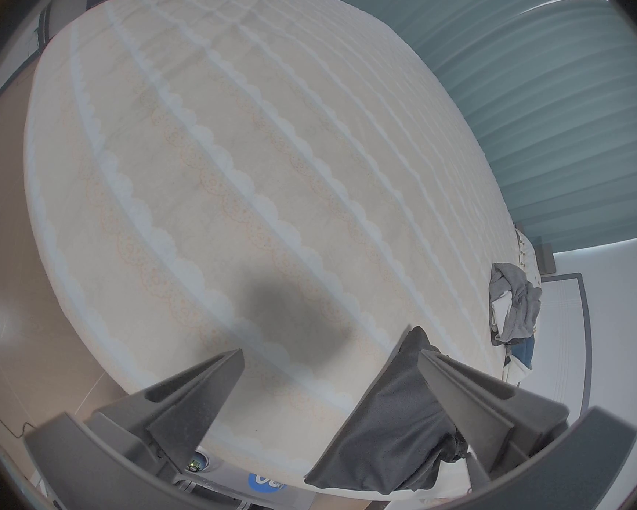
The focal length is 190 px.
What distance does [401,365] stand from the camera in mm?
180

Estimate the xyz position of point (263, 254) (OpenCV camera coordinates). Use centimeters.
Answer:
(-4.3, -0.1, 14.5)

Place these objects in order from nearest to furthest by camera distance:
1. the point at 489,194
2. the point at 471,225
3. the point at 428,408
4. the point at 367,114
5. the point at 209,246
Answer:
the point at 209,246 → the point at 428,408 → the point at 367,114 → the point at 471,225 → the point at 489,194

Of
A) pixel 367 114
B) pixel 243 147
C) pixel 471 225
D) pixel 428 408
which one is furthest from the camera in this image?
pixel 471 225

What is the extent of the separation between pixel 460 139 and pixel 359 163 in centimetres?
62.8

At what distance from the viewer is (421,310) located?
22.7cm

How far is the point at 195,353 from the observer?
108 mm

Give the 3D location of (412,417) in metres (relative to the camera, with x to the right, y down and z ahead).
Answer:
(0.109, 0.191, 0.164)

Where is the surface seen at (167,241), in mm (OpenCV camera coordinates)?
(-105, -10, 113)

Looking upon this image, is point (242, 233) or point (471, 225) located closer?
point (242, 233)

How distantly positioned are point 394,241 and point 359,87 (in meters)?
0.272

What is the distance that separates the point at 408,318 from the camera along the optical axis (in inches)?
8.41

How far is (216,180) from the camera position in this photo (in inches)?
5.35

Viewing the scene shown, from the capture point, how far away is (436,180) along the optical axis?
316mm

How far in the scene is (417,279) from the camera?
0.766 ft

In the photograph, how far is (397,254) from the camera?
219mm

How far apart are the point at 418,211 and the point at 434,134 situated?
286mm

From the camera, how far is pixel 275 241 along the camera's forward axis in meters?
0.152

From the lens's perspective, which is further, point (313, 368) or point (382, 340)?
point (382, 340)

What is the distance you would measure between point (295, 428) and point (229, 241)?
0.541 ft

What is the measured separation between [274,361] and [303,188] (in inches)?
5.87

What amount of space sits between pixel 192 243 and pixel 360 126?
0.248m

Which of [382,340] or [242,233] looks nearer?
[242,233]
